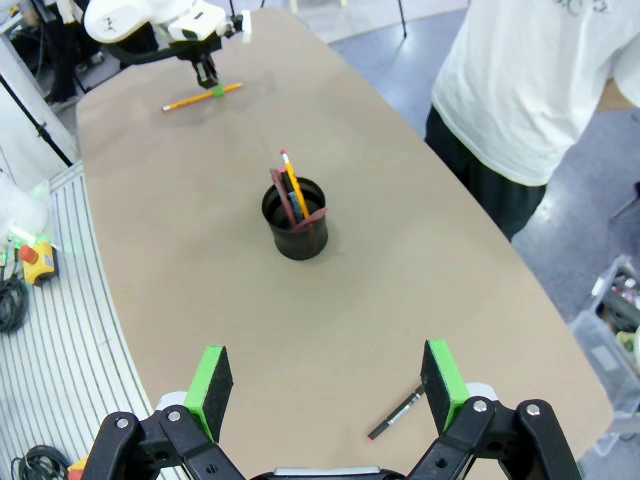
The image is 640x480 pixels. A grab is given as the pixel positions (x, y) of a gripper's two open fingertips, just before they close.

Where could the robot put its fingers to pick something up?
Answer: [[268, 233], [331, 225]]

